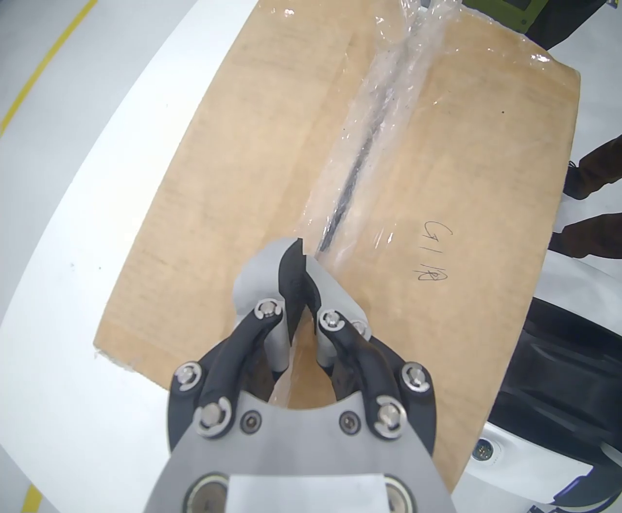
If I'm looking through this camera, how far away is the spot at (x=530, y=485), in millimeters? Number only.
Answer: 454
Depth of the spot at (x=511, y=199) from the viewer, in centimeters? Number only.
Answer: 13.2
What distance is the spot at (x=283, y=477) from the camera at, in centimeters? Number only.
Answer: 4.9
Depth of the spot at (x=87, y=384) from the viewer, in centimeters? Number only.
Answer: 32.0
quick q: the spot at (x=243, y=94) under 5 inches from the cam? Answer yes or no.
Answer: no
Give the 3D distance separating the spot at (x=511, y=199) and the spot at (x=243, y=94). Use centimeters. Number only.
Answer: 18.5
